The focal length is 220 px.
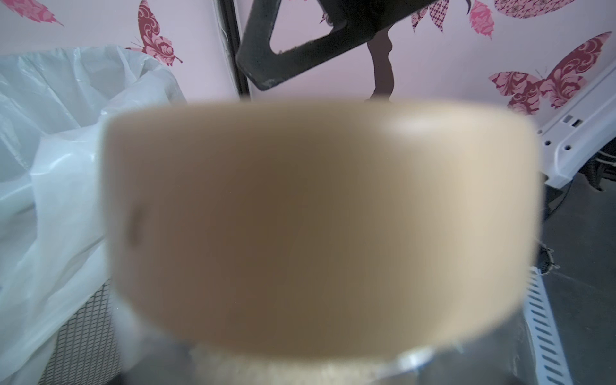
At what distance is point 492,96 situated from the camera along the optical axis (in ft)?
1.838

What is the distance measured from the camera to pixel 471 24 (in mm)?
497

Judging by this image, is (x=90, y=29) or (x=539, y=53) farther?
(x=539, y=53)

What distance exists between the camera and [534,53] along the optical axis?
485 millimetres

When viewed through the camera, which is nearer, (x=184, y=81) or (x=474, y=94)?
(x=474, y=94)

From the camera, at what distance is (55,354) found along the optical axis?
0.446 feet

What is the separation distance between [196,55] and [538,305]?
3.094 ft

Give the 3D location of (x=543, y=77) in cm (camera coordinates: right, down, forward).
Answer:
(55.1, -23.8, 50.4)

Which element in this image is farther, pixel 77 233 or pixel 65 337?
pixel 65 337

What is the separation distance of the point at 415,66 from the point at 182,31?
2.160ft

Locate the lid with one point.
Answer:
(320, 220)

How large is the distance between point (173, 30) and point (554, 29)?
908 millimetres

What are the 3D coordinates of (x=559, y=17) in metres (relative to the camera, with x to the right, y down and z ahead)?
(0.520, -0.326, 0.443)

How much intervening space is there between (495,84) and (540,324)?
1.674ft

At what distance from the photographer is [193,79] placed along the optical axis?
0.672 metres

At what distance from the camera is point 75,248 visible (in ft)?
0.327

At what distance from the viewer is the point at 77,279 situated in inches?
4.27

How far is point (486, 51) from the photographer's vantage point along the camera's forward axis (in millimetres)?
514
